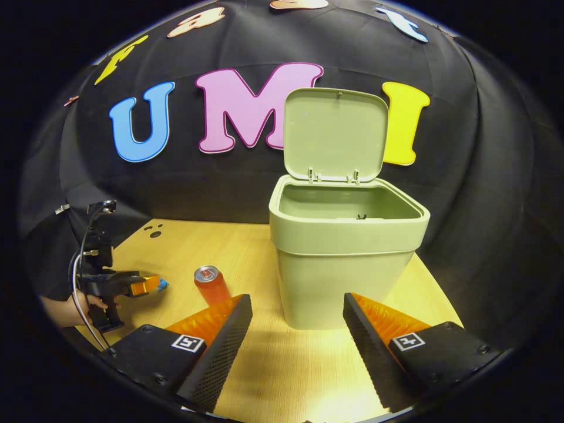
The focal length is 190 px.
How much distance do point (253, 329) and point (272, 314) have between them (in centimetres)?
6.2

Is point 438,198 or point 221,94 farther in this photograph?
point 438,198

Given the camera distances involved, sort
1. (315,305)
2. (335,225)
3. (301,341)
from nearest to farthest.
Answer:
(335,225)
(315,305)
(301,341)

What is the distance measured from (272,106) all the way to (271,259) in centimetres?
49.1

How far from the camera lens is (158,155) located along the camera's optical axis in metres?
0.52

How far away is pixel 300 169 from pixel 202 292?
0.33m

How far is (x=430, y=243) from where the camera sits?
2.036 ft

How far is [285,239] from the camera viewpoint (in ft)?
0.62

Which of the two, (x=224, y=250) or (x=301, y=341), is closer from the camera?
(x=301, y=341)

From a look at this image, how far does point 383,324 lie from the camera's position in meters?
0.08

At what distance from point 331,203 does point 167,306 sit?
0.49 meters

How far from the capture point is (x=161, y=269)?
18.99 inches

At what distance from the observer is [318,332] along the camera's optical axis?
29.2 centimetres

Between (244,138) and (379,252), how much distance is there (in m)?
0.47

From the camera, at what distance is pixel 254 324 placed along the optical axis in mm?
323

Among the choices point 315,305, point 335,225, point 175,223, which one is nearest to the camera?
point 335,225

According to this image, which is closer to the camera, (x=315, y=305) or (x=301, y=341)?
(x=315, y=305)

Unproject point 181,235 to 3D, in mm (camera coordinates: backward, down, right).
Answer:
(-669, 106, -403)

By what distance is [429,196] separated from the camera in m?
0.52

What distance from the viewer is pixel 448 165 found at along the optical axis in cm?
43.9

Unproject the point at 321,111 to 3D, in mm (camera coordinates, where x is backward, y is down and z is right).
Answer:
(-280, -197, 65)

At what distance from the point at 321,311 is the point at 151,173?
29.14 inches

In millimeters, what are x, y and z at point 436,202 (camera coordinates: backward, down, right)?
(-531, -45, 574)
